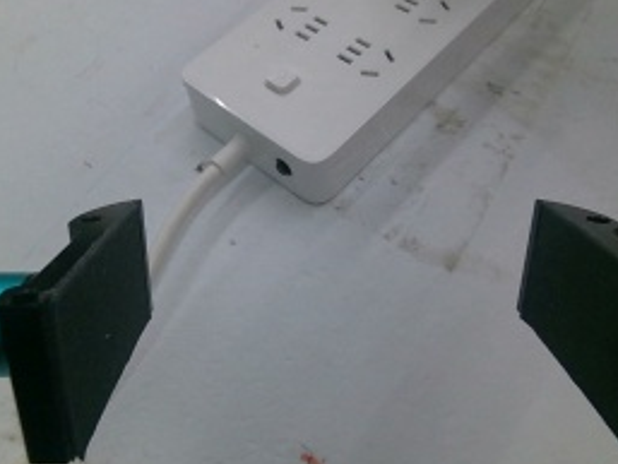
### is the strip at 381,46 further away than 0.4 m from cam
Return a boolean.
false

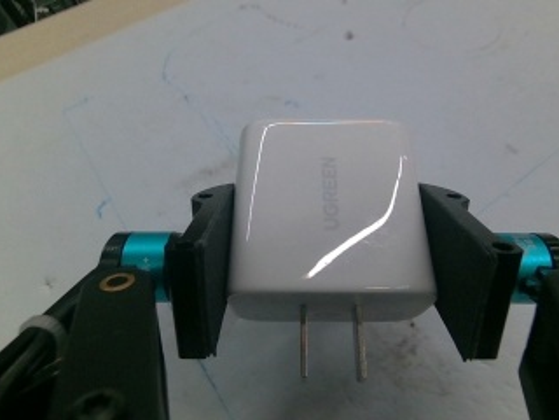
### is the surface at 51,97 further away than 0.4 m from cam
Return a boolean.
false

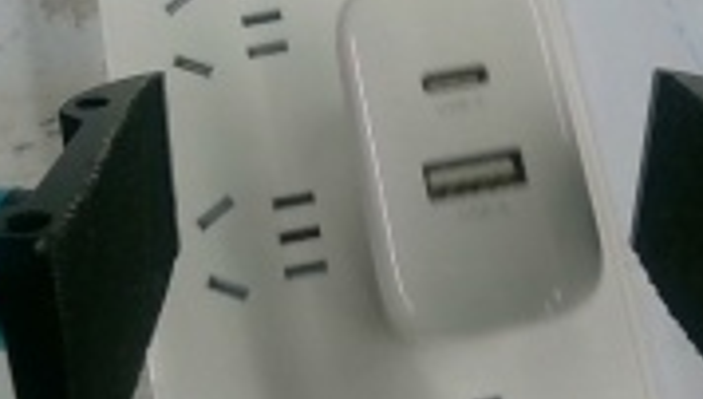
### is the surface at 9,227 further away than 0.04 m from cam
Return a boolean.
true

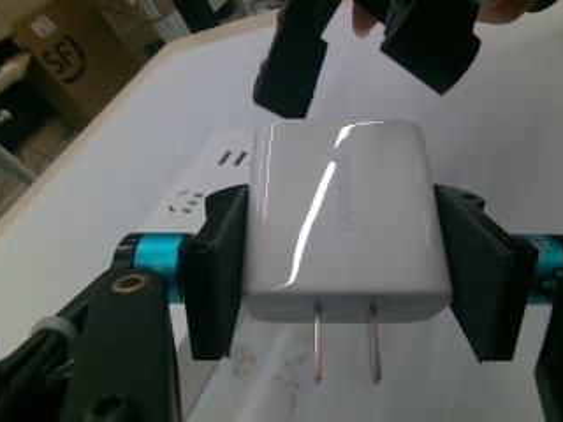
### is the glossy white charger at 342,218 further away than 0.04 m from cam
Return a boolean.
true

